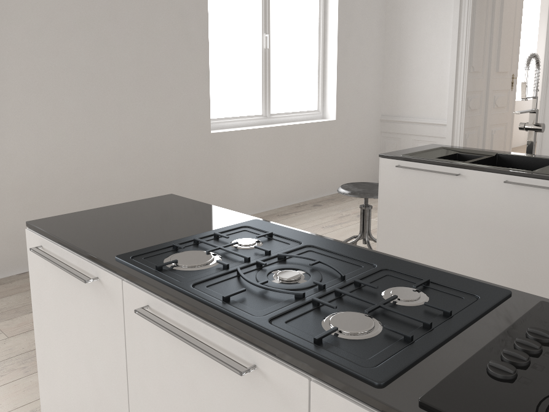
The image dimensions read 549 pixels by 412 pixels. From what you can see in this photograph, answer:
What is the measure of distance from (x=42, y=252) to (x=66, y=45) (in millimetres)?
2520

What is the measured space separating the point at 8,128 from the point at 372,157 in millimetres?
4203

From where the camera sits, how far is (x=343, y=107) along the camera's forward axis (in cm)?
599

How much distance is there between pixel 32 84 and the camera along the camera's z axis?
3594mm

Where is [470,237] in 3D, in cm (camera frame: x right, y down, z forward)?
(103, 16, 288)

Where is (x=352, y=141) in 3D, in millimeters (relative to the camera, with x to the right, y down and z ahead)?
(897, -739, 6216)

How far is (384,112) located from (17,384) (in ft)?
16.8

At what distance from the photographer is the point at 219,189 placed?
4930 millimetres

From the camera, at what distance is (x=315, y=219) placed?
5.06m

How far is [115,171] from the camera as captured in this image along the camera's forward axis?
4153mm

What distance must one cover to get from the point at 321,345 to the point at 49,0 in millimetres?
3426

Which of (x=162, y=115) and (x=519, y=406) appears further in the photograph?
(x=162, y=115)

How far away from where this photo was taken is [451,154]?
3231 mm

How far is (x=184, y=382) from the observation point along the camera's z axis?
1227 millimetres

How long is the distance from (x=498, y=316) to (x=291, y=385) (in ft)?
1.51

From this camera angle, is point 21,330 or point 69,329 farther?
point 21,330

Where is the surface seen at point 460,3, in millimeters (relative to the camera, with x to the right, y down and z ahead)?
(1948, -2123, 5586)

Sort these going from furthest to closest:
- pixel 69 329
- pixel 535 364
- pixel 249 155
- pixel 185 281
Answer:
pixel 249 155 → pixel 69 329 → pixel 185 281 → pixel 535 364

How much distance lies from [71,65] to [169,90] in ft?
2.73

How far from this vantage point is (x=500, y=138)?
6.50 meters

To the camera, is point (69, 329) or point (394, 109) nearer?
point (69, 329)

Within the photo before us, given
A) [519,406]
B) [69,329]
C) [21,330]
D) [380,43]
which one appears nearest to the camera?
[519,406]

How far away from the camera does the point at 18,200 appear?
12.1ft
